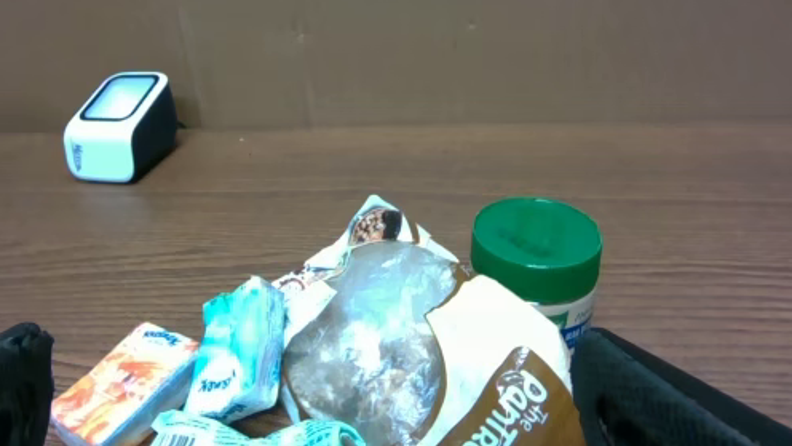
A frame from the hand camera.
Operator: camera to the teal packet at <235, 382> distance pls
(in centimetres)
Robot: 27.1 centimetres
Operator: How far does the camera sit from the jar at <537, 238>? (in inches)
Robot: 10.8 inches
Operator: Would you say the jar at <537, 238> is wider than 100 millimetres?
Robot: no
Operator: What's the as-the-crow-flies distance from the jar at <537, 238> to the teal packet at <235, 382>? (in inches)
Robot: 6.9 inches
